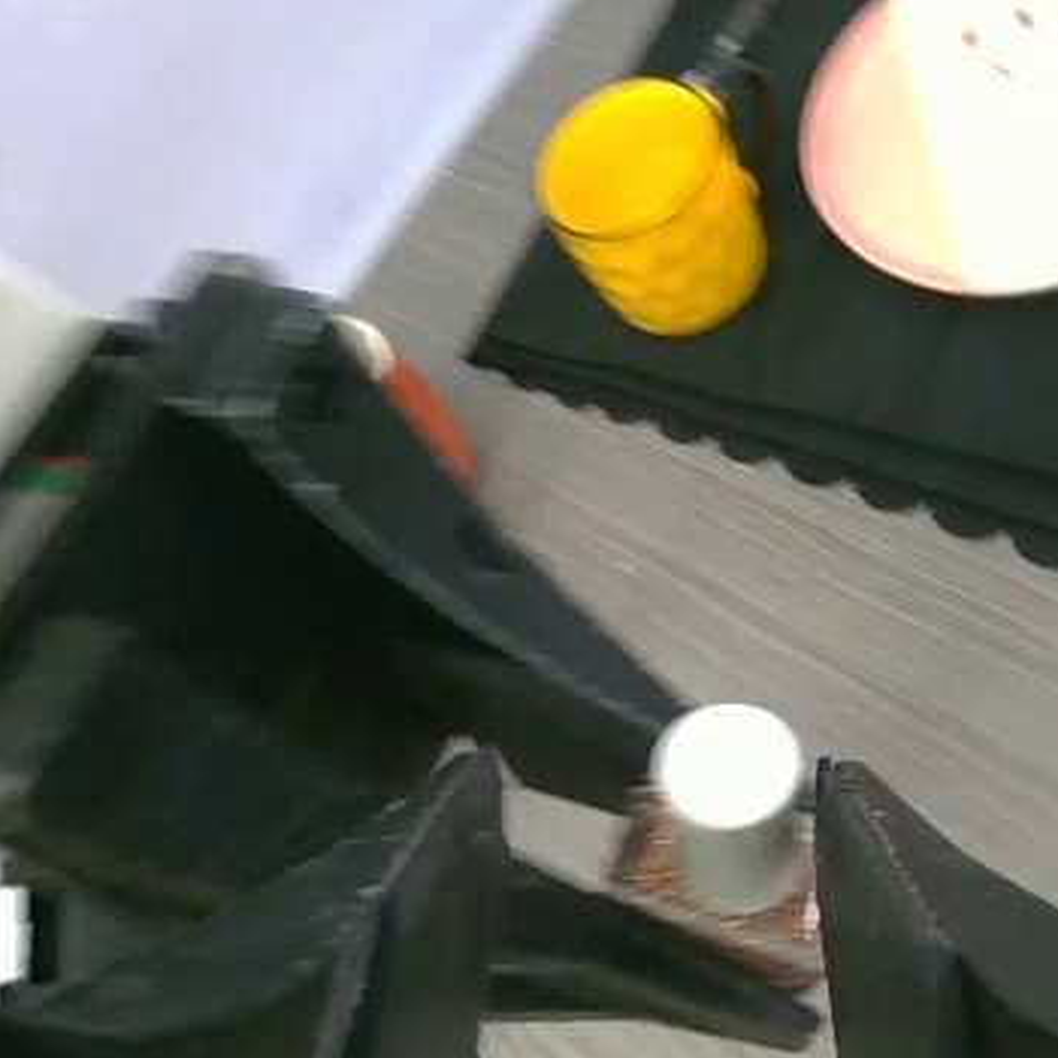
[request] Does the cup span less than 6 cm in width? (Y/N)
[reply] N
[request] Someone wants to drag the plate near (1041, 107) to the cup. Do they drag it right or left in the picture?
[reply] Left
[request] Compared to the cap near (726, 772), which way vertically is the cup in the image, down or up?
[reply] Up
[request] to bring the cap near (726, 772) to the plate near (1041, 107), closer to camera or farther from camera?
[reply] Farther
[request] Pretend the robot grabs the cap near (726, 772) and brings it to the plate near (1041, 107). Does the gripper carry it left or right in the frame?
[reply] Right
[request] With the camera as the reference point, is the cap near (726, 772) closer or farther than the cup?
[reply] Closer
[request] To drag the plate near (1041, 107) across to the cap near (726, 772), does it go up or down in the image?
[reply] Down
